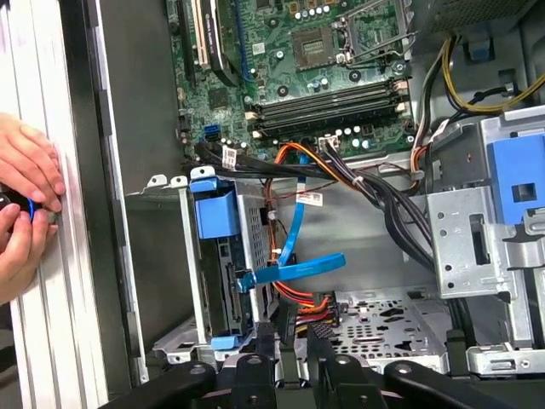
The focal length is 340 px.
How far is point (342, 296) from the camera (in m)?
0.361
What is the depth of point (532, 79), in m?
0.313
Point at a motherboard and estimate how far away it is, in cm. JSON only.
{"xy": [273, 72], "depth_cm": 36.1}
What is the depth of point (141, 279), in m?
0.264
